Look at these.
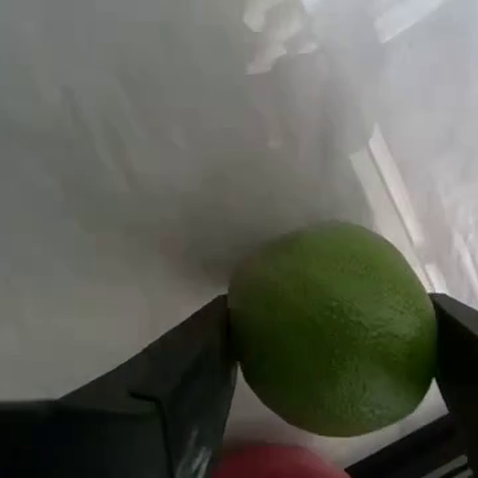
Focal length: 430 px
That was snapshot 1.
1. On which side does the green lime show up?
right
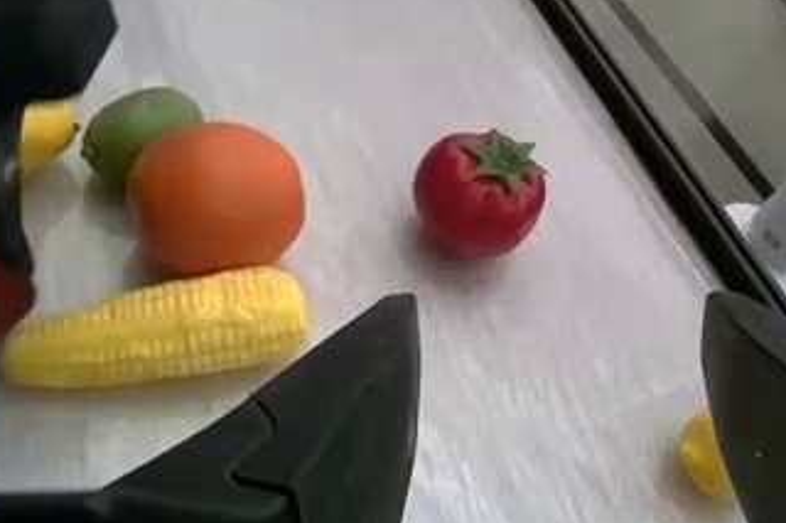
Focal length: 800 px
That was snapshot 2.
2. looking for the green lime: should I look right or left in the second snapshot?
left
